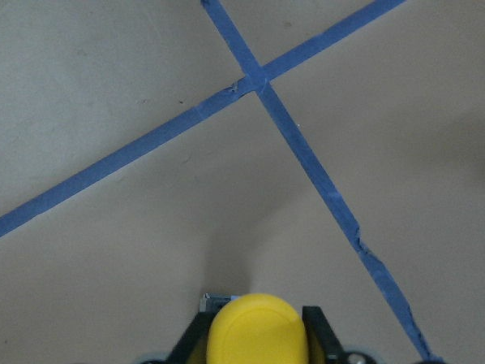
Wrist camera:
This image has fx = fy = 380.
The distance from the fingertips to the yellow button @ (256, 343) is 23 millimetres.
